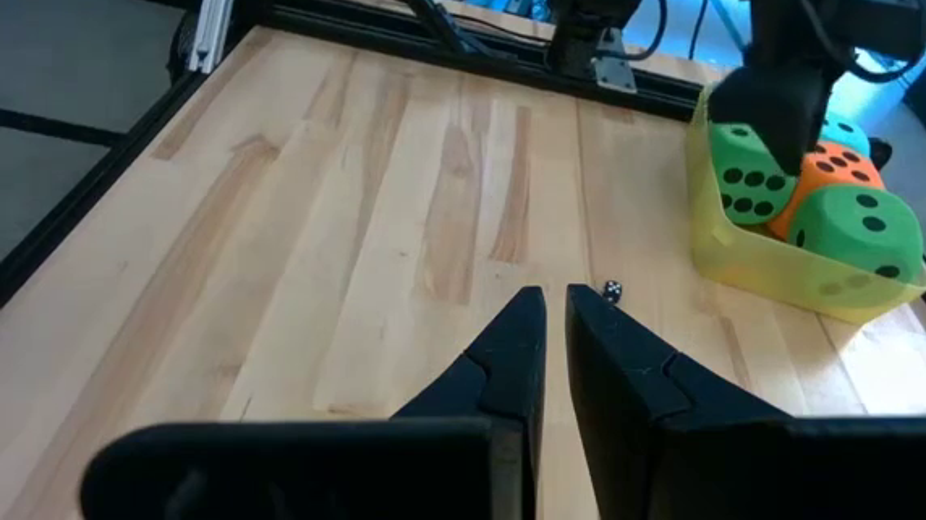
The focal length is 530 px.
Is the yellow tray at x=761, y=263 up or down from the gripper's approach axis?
down

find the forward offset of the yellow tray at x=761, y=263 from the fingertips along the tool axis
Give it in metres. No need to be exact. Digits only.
0.32

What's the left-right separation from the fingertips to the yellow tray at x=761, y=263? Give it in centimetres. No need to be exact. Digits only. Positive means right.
20

